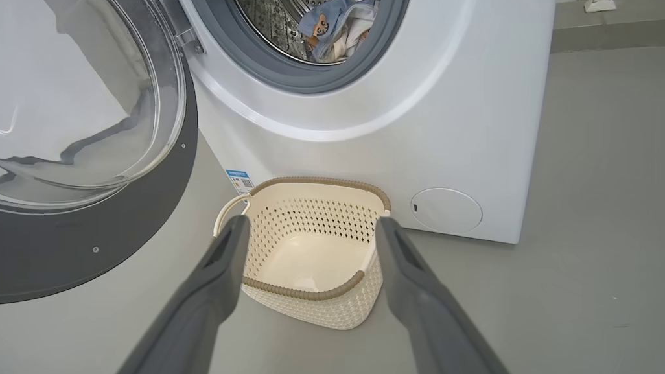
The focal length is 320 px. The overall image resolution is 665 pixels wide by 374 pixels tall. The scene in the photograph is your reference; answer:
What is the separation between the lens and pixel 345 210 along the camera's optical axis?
571 millimetres

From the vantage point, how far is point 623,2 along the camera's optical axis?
86.7 centimetres

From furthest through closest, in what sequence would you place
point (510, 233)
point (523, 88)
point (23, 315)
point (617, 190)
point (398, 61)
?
point (23, 315) > point (617, 190) > point (510, 233) > point (398, 61) > point (523, 88)

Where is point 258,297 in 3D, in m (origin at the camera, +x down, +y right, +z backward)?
(0.157, -0.105, -0.447)

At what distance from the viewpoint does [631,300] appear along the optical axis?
0.421 metres

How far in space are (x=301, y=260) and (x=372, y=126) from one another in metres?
0.300

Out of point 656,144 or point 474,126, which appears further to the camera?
point 656,144

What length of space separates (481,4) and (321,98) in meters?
0.236

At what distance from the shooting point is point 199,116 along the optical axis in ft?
1.950

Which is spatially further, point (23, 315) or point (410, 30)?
point (23, 315)

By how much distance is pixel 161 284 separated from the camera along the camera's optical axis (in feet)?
2.111

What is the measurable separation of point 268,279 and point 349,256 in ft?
0.516

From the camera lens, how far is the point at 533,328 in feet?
1.394

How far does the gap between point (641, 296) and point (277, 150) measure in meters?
0.548

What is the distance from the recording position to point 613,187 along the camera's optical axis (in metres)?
0.558

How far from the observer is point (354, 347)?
0.458 metres

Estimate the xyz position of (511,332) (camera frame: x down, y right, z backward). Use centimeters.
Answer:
(18.5, 22.5, -42.6)

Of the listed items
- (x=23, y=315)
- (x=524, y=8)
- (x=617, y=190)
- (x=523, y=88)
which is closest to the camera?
(x=524, y=8)

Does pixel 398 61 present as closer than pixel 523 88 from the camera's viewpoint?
No

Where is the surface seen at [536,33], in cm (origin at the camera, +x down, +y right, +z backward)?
(-14.4, 19.1, -30.4)

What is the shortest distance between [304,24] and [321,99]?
0.150 meters

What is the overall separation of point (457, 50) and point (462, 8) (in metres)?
0.041

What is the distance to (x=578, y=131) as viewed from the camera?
2.235ft
